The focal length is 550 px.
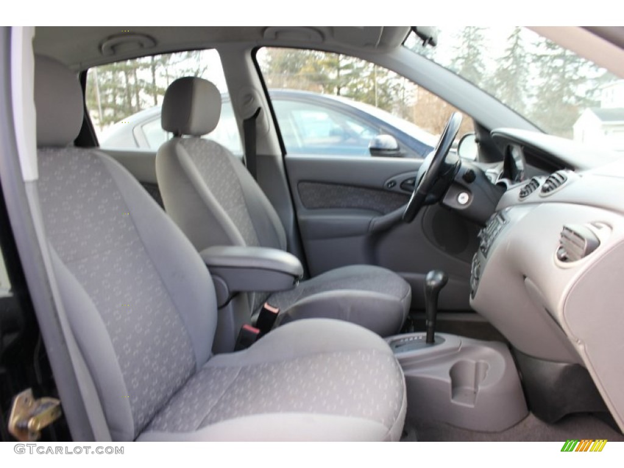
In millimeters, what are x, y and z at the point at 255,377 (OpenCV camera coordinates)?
(-142, 357, 1370)

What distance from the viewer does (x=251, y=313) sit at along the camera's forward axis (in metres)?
2.04

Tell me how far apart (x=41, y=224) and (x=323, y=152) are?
75.3 inches

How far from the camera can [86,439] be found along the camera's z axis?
1.03 metres

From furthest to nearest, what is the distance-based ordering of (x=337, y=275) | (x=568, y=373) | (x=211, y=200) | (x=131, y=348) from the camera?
(x=337, y=275) > (x=211, y=200) > (x=568, y=373) > (x=131, y=348)

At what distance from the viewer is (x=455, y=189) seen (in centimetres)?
192

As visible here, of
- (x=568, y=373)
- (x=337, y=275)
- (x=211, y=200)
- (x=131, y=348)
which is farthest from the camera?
(x=337, y=275)

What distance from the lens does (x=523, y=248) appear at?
4.49 feet

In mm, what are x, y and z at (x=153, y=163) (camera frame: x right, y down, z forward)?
(-797, -358, 2771)

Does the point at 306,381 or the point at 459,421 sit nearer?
the point at 306,381

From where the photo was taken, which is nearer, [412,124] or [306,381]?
[306,381]

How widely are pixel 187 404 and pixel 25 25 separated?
871 millimetres

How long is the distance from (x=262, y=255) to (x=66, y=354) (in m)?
0.80

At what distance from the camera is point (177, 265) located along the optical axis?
57.0 inches

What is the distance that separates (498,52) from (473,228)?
76 centimetres

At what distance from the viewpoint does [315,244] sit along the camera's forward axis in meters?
2.71

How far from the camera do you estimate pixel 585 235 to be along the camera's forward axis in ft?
3.57

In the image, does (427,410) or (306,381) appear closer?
(306,381)

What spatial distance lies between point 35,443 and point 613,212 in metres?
1.17

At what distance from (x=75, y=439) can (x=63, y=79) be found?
2.50 ft

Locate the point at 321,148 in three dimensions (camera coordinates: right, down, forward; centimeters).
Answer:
(5, -43, 274)

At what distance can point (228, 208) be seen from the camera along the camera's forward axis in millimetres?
2150

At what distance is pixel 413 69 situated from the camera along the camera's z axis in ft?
7.30
